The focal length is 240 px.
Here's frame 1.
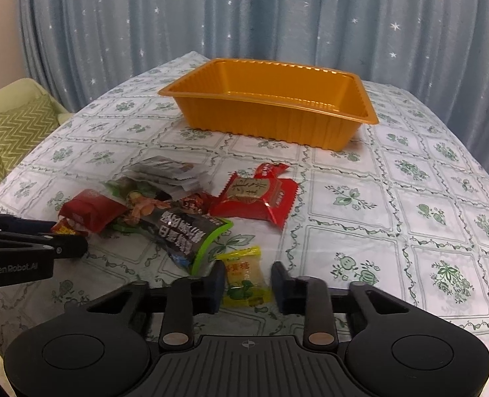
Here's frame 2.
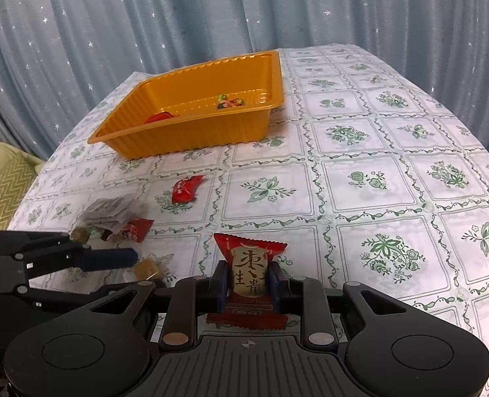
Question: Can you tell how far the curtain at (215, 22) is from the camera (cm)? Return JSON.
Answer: {"value_cm": 63.1}

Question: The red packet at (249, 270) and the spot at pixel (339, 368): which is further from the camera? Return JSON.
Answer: {"value": "red packet at (249, 270)"}

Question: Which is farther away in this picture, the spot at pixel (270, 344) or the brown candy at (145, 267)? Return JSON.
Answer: {"value": "brown candy at (145, 267)"}

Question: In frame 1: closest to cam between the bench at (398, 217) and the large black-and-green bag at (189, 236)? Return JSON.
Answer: {"value": "large black-and-green bag"}

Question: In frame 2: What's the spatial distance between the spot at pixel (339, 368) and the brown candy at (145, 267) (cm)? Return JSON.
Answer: {"value_cm": 18.6}

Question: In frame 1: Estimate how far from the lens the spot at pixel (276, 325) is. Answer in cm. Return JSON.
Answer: {"value_cm": 14.0}

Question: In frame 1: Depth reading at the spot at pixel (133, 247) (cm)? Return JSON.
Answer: {"value_cm": 18.6}

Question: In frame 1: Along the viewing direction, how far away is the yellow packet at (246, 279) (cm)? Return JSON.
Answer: {"value_cm": 15.4}

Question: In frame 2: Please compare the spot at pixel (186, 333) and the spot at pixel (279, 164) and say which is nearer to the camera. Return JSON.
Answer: {"value": "spot at pixel (186, 333)"}

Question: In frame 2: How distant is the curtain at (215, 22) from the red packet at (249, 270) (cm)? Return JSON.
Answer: {"value_cm": 78.2}

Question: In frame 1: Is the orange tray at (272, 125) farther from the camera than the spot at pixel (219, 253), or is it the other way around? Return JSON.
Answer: {"value": "orange tray at (272, 125)"}

